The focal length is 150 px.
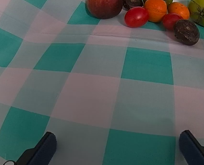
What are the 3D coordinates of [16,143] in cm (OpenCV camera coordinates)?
(-8.4, 5.6, 11.7)

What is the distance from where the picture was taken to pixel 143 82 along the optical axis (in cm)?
14.6

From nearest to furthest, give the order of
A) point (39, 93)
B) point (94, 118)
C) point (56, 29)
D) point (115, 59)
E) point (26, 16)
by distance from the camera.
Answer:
point (94, 118) < point (39, 93) < point (115, 59) < point (26, 16) < point (56, 29)

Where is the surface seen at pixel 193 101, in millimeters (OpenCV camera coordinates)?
(89, 17, 125)

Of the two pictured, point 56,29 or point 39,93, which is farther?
point 56,29

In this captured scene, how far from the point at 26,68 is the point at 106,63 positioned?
0.109 meters

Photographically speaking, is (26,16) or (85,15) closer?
(26,16)

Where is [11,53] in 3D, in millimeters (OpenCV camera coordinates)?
(-145, -48, 203)

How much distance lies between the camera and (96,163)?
0.101 metres

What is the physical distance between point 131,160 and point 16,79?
0.165 m

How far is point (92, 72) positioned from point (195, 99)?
0.367 feet

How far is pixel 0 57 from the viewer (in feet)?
0.638

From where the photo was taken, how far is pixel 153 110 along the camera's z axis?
0.125 meters

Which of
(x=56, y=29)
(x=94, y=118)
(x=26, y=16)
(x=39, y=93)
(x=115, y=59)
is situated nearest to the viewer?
(x=94, y=118)

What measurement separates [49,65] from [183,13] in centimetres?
22.7

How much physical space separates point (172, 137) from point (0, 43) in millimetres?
258

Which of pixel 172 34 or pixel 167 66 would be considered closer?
pixel 167 66

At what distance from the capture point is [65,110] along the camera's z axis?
135mm

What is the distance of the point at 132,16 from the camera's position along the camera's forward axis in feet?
0.658

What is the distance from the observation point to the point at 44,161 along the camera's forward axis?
85mm

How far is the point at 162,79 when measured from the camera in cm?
14.6

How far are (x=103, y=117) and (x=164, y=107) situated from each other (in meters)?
0.056

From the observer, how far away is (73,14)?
243 millimetres
